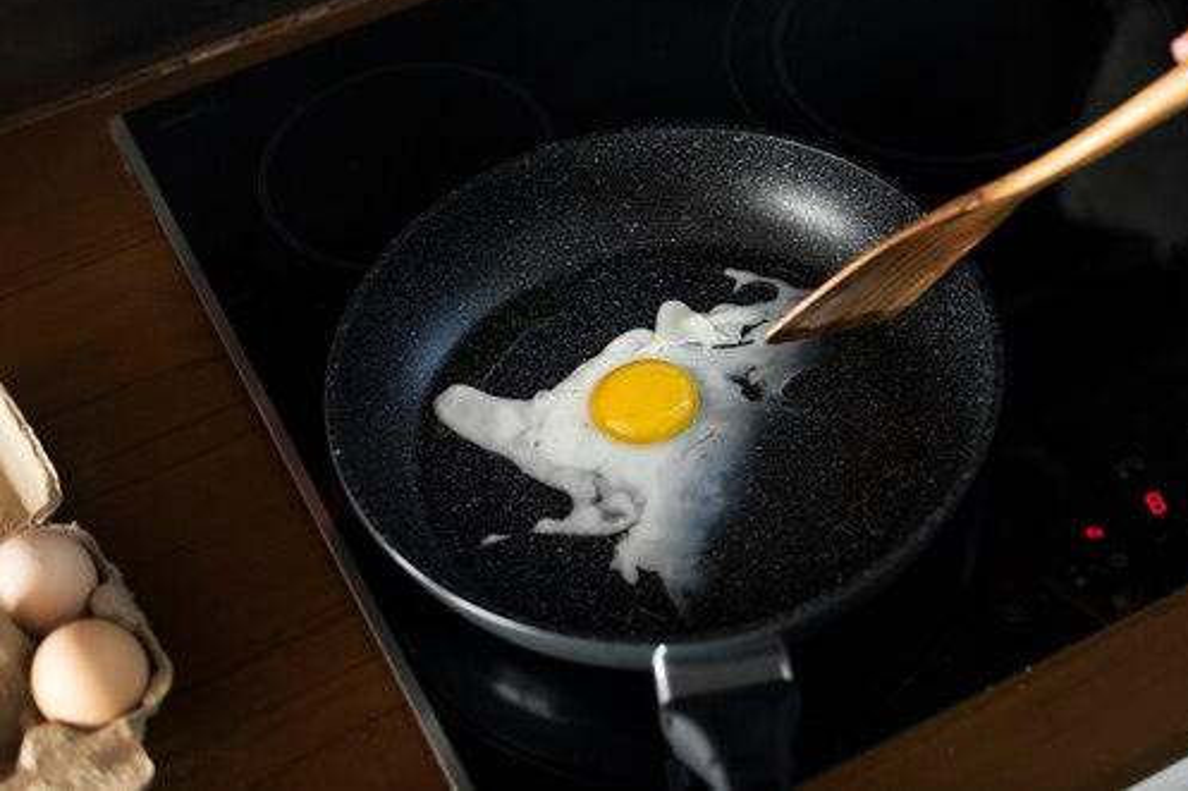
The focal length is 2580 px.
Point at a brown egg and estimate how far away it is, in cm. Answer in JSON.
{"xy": [89, 672], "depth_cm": 91.7}
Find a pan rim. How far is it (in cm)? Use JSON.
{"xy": [701, 639], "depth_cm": 94.3}
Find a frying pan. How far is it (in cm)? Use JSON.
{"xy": [598, 285], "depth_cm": 113.1}
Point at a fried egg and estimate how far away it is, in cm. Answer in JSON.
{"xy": [644, 428], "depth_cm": 105.2}
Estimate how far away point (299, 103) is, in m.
1.198
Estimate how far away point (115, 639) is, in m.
0.932
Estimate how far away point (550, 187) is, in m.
1.138
